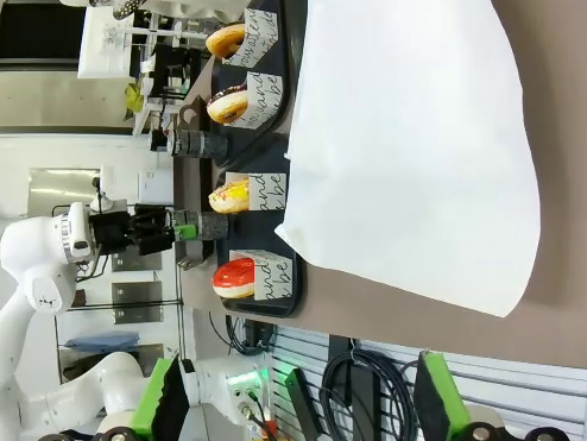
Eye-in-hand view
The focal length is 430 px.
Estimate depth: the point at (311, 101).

approximately 17.3 in

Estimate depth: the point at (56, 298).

approximately 25.9 in

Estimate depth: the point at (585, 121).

approximately 9.2 in

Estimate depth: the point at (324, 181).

approximately 18.8 in

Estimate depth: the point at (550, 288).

approximately 10.1 in

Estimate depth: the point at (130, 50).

approximately 116.3 in

